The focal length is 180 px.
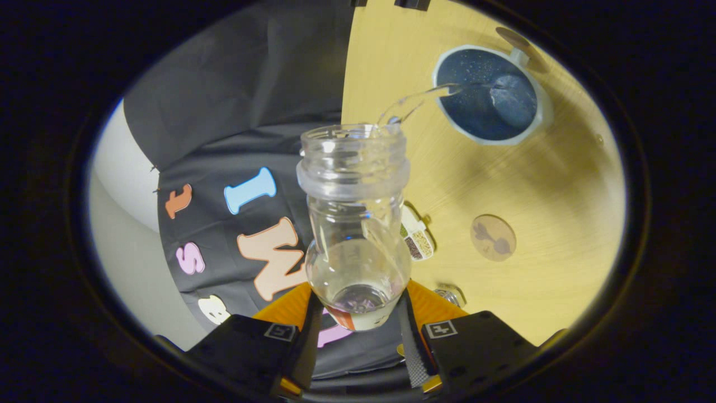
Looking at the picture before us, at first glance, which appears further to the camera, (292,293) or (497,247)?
(497,247)

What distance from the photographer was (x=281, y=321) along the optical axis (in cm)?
7.7

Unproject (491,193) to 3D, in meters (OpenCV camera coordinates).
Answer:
(0.170, -0.023, 0.199)

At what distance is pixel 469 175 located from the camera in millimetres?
224

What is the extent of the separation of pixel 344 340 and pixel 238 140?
1301mm

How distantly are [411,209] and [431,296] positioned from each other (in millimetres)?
309

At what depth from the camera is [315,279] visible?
0.326 feet

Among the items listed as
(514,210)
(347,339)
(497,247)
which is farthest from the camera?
(347,339)

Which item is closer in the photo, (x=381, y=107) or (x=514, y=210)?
(x=514, y=210)

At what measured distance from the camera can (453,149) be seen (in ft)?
0.754

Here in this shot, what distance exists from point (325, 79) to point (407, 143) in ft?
2.430

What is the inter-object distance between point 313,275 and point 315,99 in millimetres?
992

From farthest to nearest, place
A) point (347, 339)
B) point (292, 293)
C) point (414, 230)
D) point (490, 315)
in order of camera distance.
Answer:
point (347, 339)
point (414, 230)
point (292, 293)
point (490, 315)

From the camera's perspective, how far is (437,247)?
14.39 inches

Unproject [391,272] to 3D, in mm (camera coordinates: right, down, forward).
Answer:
(16, 42, 97)

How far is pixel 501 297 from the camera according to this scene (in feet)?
0.695

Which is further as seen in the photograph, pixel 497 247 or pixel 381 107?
pixel 381 107

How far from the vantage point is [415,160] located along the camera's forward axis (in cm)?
32.6

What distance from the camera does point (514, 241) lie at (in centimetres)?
17.9

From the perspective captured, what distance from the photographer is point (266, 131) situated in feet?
2.687

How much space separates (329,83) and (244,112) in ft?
1.631

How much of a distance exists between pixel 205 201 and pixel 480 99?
3.888ft

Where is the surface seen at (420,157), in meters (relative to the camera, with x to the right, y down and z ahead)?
(0.104, -0.107, 0.307)
